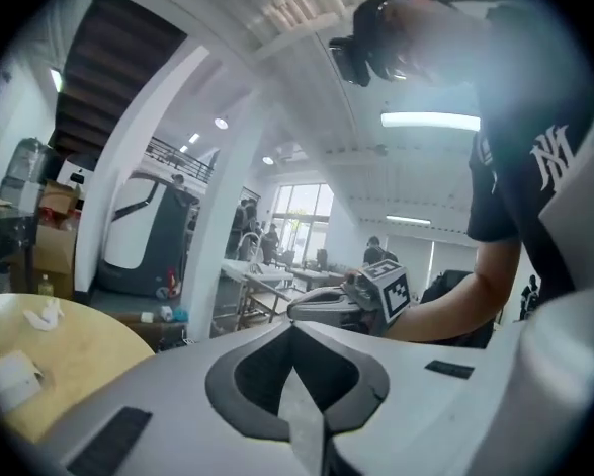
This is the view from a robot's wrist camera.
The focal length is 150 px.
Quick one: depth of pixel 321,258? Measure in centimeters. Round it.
The depth is 527 centimeters.

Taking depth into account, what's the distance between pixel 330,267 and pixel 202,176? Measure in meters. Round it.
Just about 6.54 meters.

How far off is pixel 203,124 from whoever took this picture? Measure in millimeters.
4406 millimeters or so.

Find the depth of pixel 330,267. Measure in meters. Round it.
Its depth is about 5.51 meters.

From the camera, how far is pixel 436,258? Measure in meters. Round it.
Maybe 4.27 meters.

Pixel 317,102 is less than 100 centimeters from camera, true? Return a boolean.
False

